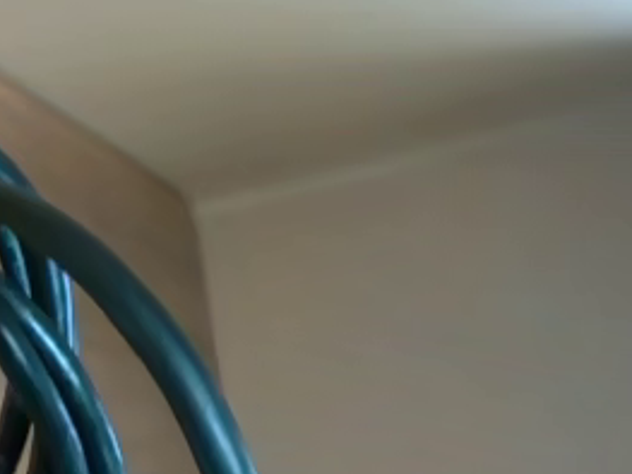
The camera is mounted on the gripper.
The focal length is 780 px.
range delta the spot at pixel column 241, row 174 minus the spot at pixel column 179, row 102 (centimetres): 22.8
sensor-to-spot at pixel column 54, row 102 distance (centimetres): 77.3
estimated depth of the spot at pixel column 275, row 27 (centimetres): 73.3
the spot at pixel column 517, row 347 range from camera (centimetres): 100.0
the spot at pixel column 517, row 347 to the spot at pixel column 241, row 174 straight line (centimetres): 42.6
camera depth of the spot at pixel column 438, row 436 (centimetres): 99.6
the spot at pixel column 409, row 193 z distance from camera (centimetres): 108.1
